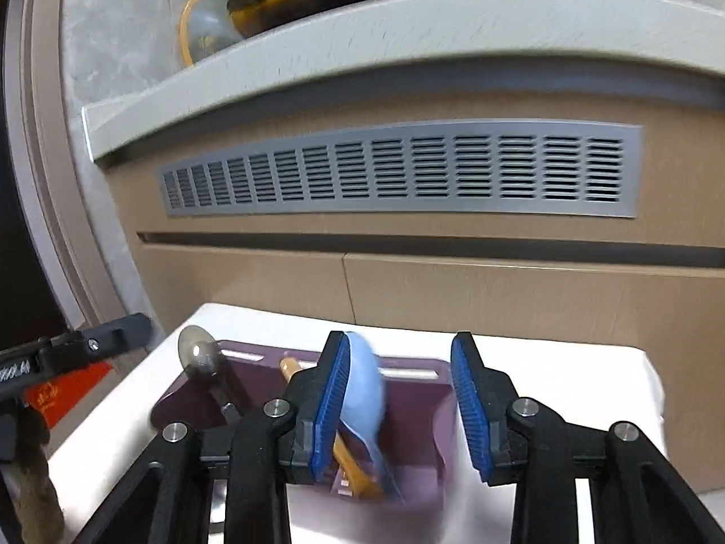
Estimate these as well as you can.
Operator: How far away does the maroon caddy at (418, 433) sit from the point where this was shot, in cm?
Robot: 19.5 cm or so.
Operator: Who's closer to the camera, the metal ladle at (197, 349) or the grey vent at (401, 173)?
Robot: The metal ladle, it seems.
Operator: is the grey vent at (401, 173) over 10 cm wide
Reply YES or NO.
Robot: NO
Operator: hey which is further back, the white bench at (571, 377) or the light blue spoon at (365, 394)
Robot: It would be the white bench.
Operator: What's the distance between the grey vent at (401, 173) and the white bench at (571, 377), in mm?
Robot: Approximately 248 mm.
